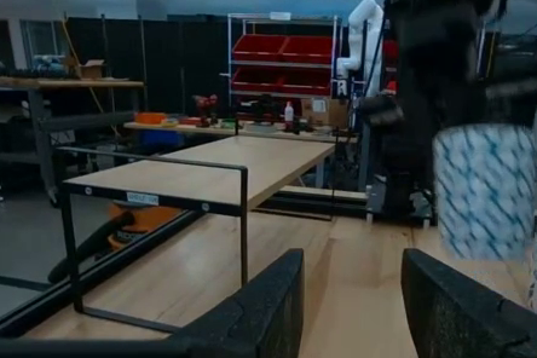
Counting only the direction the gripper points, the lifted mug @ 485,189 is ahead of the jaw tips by 20 cm.
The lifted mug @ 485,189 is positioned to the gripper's right.
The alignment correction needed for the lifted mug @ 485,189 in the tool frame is 12 cm to the right and 4 cm down.
